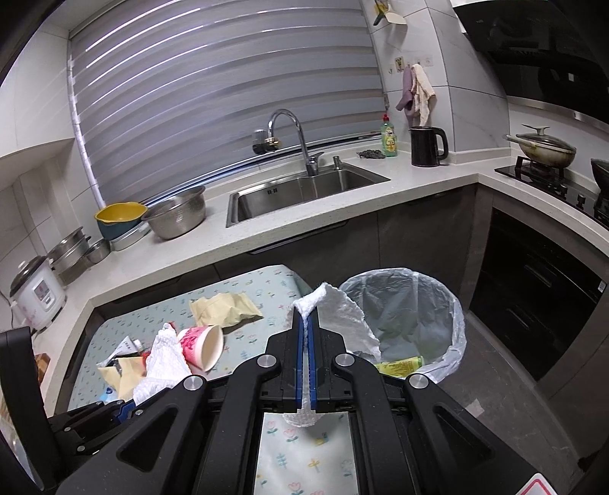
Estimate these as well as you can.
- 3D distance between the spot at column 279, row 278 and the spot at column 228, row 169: 777mm.
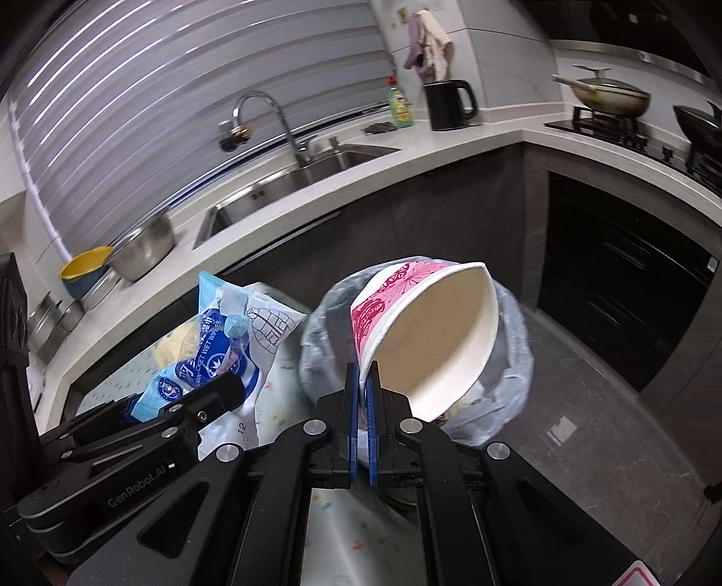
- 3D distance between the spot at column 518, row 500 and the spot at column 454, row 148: 698mm.
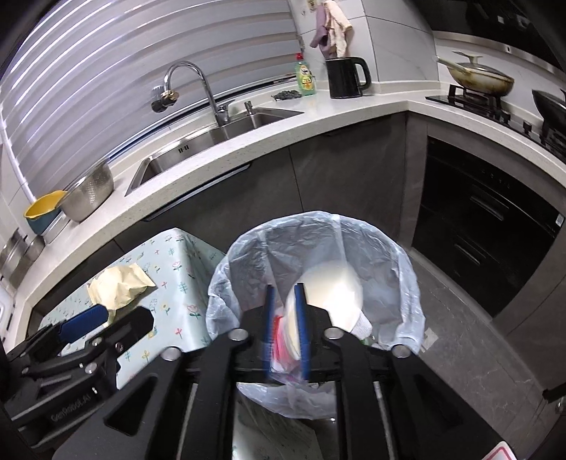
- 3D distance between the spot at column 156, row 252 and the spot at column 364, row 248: 359mm.
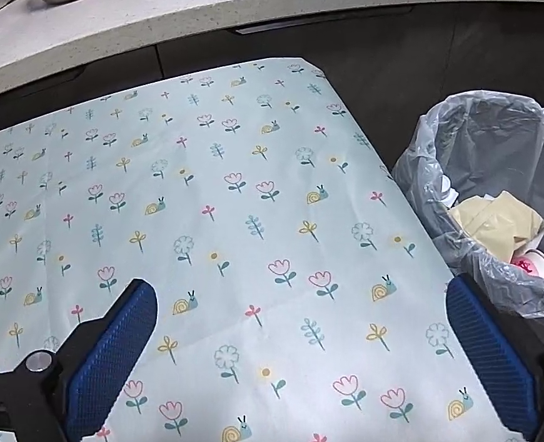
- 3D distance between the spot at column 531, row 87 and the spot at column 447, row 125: 607mm.
